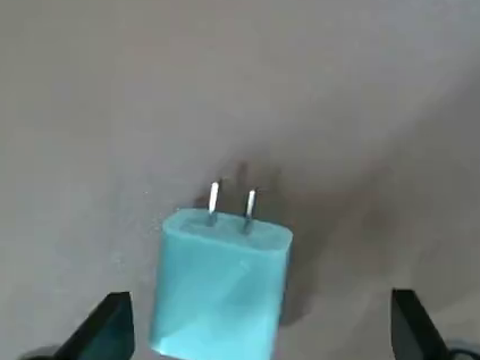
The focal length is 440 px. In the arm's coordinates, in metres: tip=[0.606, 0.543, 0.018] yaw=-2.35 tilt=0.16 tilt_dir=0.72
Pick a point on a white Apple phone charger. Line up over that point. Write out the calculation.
White Apple phone charger: pixel (222, 291)
Where the gripper would land: (265, 293)
Error right in the image ≈ -0.009 m
Error up in the image ≈ 0.009 m
Image right, in the arm's axes = (cos(yaw), sin(yaw)) = (cos(-2.35), sin(-2.35)) = (-0.703, -0.711)
Image up, in the arm's axes = (-sin(yaw), cos(yaw)) = (0.711, -0.703)
Move = error right * image right + error up * image up = -0.009 * (-0.703, -0.711) + 0.009 * (0.711, -0.703) = (0.013, 0.000) m
Target = tip + move = (0.606, 0.543) + (0.013, 0.000) = (0.619, 0.543) m
Distance to move = sqrt(0.013^2 + 0.000^2) = 0.013 m
Already lined up (within 0.02 m)? 0.013 < 0.02, so yes
